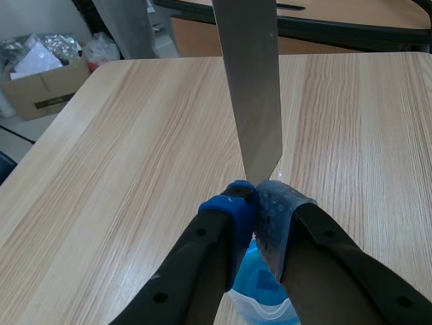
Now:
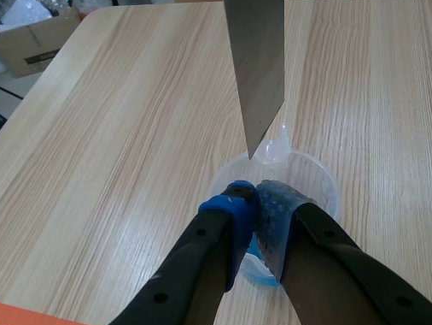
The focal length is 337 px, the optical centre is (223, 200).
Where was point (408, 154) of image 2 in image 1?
[400, 199]
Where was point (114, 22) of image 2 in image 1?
[122, 75]
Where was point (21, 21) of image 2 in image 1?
[33, 70]
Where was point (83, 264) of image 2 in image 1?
[85, 306]
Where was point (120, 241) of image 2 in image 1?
[123, 283]
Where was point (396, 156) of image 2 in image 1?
[388, 201]
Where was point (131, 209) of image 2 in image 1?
[134, 251]
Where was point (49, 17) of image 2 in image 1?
[60, 66]
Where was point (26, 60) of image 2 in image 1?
[36, 104]
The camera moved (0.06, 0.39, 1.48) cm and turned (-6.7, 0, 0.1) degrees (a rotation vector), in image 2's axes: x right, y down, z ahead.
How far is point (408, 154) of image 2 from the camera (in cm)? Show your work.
In image 1: (400, 199)
Lens distortion: small
Without the rotation = (400, 199) rotated by (6.7, 0, -0.1) degrees = (401, 159)
Disparity in x = 401 - 408 = -7 px, too small to triangulate
Depth ≈ 34.1 cm
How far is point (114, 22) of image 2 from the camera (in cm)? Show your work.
In image 1: (122, 75)
Lens distortion: small
Without the rotation = (122, 75) rotated by (6.7, 0, -0.1) degrees = (116, 28)
Disparity in y = 28 - 22 = 6 px, too small to triangulate
Depth ≈ 57.9 cm
